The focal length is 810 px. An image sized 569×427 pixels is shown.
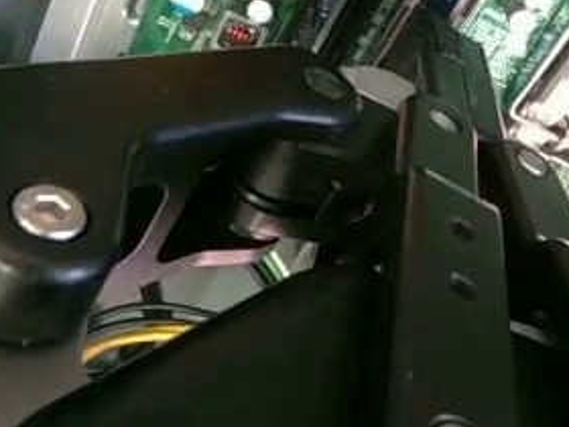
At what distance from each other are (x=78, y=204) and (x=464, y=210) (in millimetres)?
46

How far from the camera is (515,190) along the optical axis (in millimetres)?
120

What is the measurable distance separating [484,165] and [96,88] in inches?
2.56

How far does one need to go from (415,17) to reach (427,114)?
5.2cm

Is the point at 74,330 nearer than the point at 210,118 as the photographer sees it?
Yes

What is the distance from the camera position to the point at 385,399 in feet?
0.231

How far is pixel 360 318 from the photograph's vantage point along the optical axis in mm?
87

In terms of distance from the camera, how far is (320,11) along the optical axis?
168 mm

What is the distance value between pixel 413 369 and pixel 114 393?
25 mm

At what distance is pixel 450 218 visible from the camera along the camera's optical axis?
0.096 meters

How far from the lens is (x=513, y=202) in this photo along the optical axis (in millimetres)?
117

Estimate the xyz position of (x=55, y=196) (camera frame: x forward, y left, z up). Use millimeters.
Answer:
(79, 21, 2)

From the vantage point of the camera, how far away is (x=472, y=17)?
18.3 cm

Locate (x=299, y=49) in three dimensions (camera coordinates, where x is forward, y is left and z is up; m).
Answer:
(0.122, -0.002, 0.025)

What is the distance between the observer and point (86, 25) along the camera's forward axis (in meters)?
0.202

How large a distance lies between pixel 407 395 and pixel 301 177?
0.049 metres

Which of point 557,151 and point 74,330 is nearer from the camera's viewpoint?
point 74,330

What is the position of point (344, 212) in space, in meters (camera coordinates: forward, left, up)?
(0.117, -0.009, 0.000)

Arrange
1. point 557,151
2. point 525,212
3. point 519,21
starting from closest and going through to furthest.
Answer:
1. point 525,212
2. point 519,21
3. point 557,151

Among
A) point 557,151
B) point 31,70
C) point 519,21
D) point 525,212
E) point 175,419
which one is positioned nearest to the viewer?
point 175,419

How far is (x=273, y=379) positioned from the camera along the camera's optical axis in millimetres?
77
